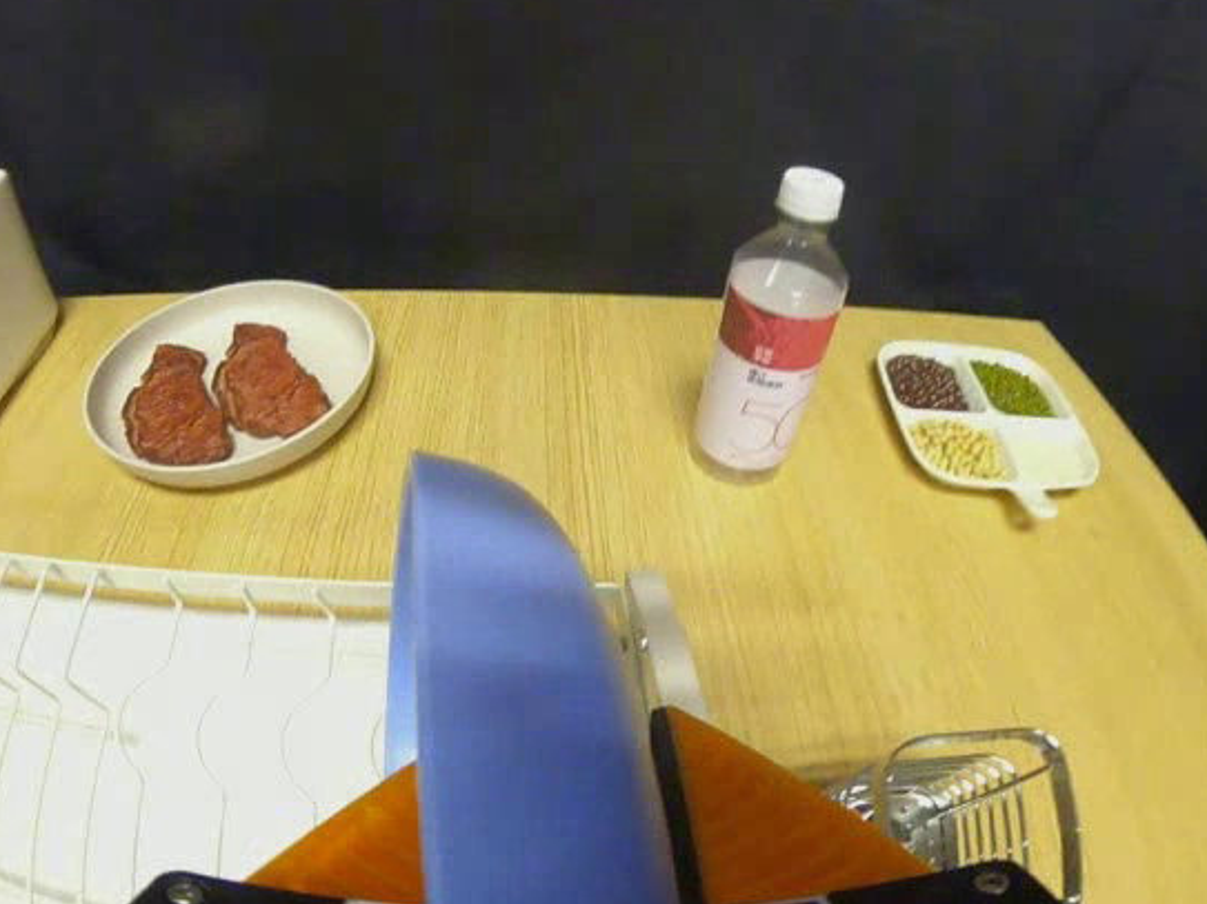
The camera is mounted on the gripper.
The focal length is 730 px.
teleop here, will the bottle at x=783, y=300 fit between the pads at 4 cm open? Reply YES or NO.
NO
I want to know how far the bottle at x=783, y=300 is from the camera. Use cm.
31.1 cm
